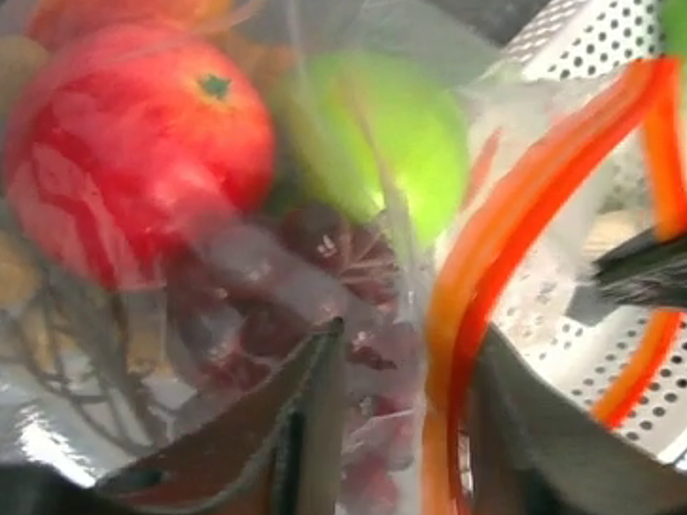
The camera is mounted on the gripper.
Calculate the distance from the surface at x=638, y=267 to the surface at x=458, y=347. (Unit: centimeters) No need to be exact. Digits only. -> 12
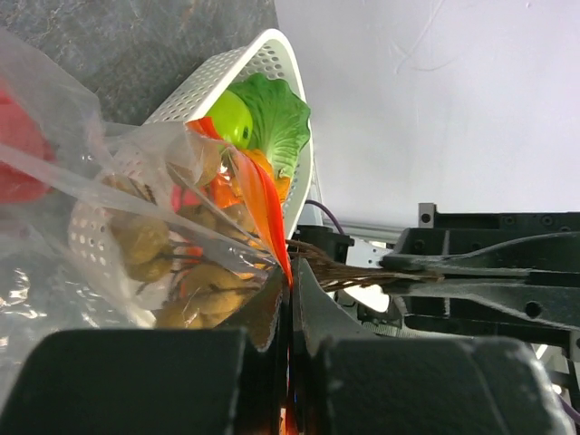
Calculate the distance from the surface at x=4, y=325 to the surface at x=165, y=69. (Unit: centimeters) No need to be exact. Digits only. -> 26
